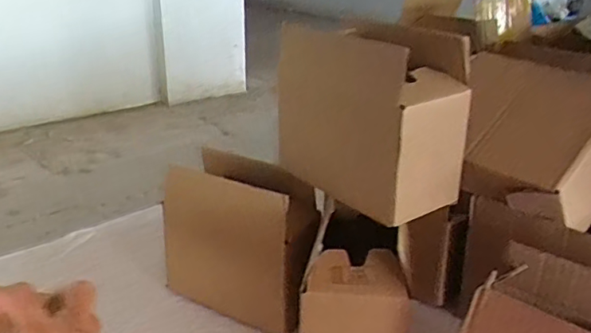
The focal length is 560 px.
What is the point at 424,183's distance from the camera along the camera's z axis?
0.51m

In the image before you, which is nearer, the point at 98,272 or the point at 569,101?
the point at 569,101

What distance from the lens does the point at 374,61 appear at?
0.48 meters

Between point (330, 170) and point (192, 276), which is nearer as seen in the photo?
point (330, 170)

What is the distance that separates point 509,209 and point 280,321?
261 mm

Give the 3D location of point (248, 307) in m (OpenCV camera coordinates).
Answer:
(-0.052, 0.157, 0.617)

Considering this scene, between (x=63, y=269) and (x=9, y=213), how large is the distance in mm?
2020

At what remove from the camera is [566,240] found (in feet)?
1.69

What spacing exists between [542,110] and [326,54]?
24.9 cm

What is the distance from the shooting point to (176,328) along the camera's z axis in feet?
2.07

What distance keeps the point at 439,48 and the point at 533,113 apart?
0.593 feet

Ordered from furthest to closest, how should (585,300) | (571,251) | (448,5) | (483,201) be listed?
(448,5) → (483,201) → (571,251) → (585,300)

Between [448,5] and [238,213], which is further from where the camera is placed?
[448,5]

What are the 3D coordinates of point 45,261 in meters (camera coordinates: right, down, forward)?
(-0.327, 0.124, 0.726)

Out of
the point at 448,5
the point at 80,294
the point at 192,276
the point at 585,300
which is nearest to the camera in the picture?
the point at 80,294

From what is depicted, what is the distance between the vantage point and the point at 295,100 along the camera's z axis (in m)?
0.60

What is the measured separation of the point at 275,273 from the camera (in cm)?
57.9

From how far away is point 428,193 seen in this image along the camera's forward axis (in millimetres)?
520

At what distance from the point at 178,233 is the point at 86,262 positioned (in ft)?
0.55

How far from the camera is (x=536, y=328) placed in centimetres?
39.7

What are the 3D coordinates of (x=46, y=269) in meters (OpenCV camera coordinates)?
(-0.319, 0.132, 0.713)

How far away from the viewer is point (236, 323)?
62.8 cm

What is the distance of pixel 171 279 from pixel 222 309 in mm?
82
